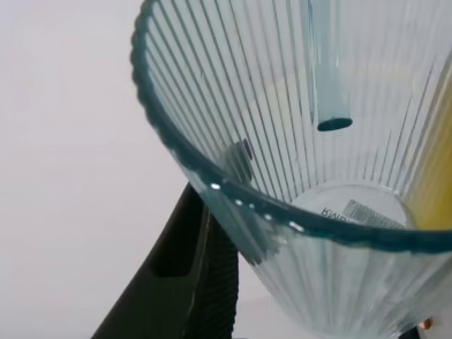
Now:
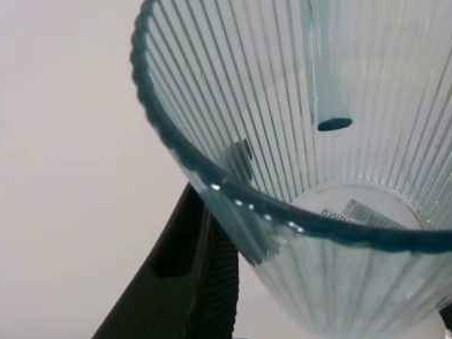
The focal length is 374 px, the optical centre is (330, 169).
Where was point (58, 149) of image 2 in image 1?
[10, 131]
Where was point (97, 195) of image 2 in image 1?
[50, 186]
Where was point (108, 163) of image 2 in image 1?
[67, 152]
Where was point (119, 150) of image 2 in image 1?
[80, 139]
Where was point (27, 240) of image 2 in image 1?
out of view
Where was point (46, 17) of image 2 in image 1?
out of view
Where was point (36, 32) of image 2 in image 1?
out of view
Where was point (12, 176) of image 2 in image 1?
out of view
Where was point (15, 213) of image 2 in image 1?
out of view
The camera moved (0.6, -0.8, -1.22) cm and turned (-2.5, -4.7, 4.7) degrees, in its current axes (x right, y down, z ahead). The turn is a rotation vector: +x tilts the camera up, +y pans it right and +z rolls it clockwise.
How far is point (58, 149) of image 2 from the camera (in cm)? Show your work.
In image 1: (10, 131)
Lens distortion: too large to triangulate
Depth by eye ~ 48.5 cm
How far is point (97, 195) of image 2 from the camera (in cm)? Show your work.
In image 1: (50, 186)
Lens distortion: small
Without the rotation = (50, 186) rotated by (2.5, 4.7, -4.7) degrees = (97, 190)
Shift in y = 190 - 195 = -5 px, too small to triangulate
Depth by eye ~ 53.2 cm
